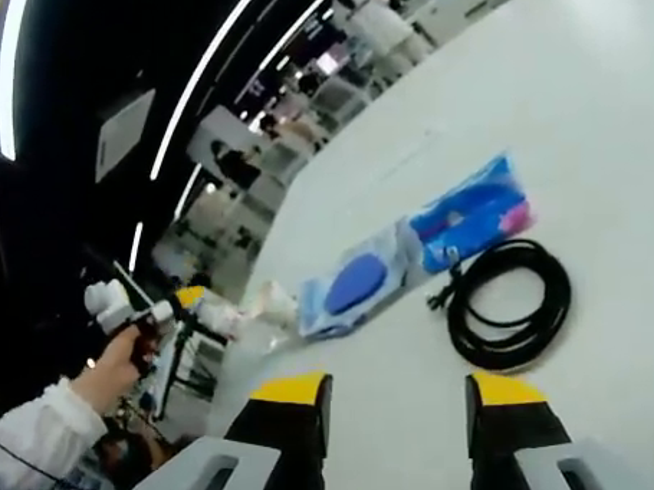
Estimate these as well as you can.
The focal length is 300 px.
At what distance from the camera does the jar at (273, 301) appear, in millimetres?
444 mm
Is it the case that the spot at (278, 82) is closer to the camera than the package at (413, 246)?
no
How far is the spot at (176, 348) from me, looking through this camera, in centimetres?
67.7 cm
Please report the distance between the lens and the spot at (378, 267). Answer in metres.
0.375 m
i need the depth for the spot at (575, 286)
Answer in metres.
0.163 m
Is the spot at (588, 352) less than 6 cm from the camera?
no
